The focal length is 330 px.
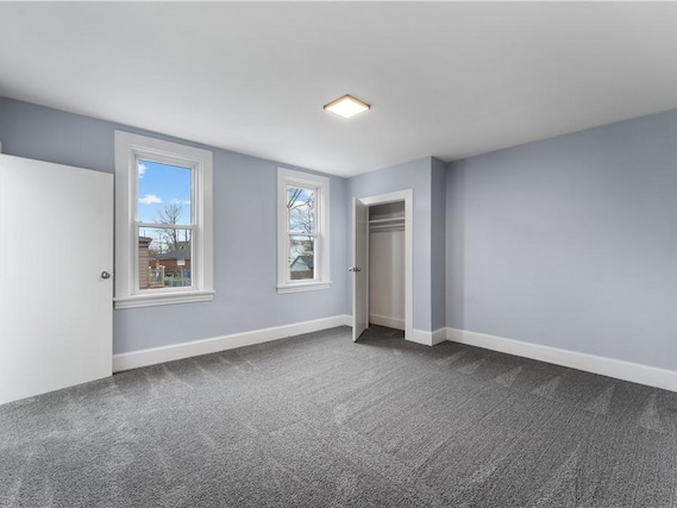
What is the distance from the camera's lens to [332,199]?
16.8 feet

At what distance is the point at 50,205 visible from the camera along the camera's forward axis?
2.61 meters

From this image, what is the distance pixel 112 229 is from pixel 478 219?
4.03 meters

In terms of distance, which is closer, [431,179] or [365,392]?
[365,392]

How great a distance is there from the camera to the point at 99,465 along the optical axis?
1.75 metres

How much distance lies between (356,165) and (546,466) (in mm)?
3793

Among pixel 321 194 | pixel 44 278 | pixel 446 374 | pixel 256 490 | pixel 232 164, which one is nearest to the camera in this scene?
pixel 256 490

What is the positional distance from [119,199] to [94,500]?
2.49 meters

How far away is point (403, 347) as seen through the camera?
407 centimetres

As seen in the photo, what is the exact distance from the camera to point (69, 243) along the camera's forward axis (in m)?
2.70

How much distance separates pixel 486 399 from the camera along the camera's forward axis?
2.66 metres

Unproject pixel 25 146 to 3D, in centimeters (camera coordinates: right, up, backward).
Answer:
(-262, 90, -263)

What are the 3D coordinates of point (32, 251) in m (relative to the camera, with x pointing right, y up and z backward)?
(-2.46, 0.02, -2.52)

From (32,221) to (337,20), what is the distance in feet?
9.03

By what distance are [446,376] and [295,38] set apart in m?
2.99

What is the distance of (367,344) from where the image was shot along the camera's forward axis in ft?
13.9

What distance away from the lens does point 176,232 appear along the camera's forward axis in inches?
140

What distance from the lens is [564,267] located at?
3503mm

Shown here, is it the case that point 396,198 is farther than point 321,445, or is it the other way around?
point 396,198

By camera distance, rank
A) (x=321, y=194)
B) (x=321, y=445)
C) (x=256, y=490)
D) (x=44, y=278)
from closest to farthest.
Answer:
(x=256, y=490) < (x=321, y=445) < (x=44, y=278) < (x=321, y=194)

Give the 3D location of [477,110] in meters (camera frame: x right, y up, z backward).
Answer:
(1.20, 1.25, -2.89)

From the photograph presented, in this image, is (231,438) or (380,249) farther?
(380,249)

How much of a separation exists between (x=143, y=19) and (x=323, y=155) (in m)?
2.56
